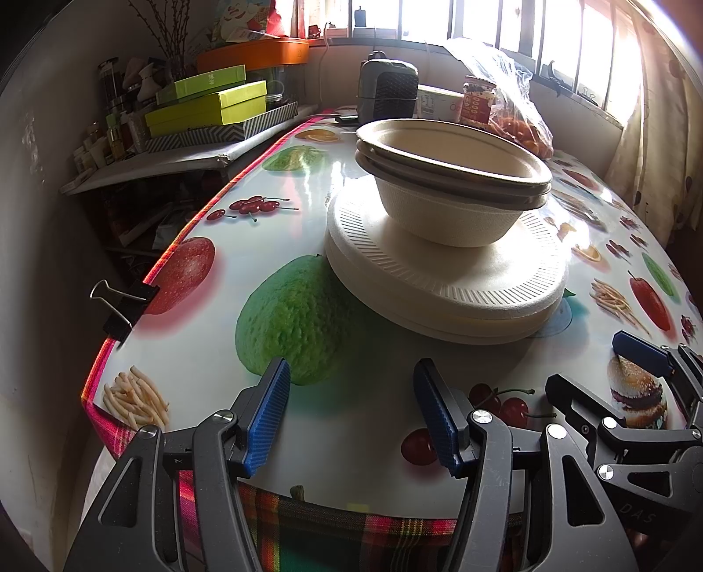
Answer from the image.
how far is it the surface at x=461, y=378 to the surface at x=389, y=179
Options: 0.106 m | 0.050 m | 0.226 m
0.106 m
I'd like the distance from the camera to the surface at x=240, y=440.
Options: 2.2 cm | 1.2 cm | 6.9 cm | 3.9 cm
6.9 cm
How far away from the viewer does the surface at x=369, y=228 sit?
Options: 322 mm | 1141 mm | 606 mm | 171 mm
171 mm
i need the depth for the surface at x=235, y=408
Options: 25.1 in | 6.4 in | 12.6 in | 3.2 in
3.2 in
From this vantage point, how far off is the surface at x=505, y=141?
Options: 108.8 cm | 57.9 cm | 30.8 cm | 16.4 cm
16.4 cm
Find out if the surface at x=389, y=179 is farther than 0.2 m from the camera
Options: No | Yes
No
